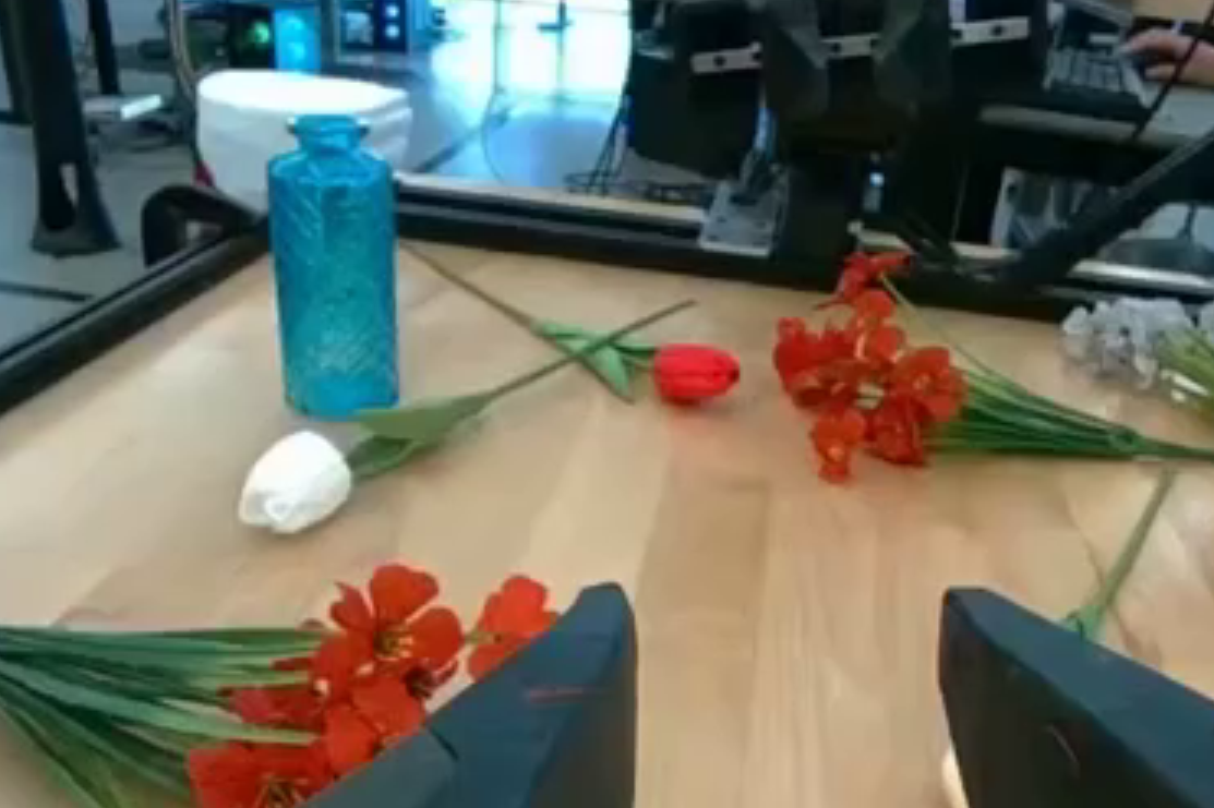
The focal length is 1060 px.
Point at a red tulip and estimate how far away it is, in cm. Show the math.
Pixel: (692, 368)
Edges: (656, 374), (737, 374)
Apparent size = 737 - 656 = 81 px
True size: about 4.3 cm
Depth = focal length * true size / apparent size = 1060 * 4.3 / 81 = 56.3 cm
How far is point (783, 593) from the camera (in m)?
0.419
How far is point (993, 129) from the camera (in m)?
1.181
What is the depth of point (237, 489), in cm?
44.7
